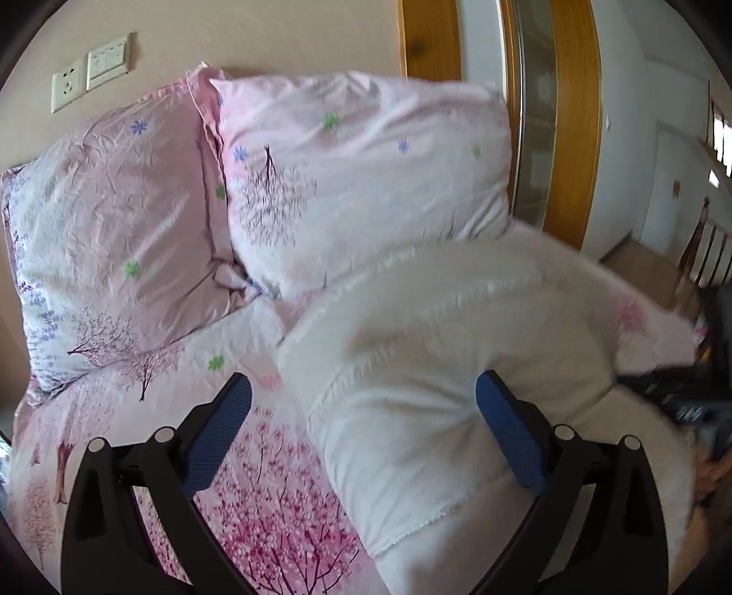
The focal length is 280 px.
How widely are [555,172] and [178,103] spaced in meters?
1.759

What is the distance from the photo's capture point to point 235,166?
12.99 inches

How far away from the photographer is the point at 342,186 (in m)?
0.358

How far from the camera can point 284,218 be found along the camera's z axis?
1.171ft

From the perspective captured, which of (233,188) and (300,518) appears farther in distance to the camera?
(233,188)

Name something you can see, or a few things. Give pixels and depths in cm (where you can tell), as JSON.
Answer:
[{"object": "wood-framed glass door", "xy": [540, 137]}, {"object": "bed", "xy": [256, 494], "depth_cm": 17.9}]

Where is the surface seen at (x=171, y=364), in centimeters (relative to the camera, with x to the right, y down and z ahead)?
(-25.6, 8.8, 29.9)

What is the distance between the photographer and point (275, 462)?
20.6 cm

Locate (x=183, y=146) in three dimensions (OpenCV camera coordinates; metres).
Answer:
(-0.259, -0.215, 0.295)

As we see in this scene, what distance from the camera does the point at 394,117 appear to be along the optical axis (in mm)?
337

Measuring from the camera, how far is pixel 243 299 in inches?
15.49

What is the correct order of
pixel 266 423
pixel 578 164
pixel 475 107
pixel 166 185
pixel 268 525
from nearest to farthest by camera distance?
pixel 268 525, pixel 266 423, pixel 166 185, pixel 475 107, pixel 578 164

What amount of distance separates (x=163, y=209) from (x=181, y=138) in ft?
0.356

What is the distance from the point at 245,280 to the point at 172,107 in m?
0.295

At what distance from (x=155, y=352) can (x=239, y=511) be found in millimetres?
264

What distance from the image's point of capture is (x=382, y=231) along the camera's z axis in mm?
394

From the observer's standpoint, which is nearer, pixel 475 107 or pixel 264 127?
pixel 264 127

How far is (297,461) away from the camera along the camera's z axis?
0.207 meters
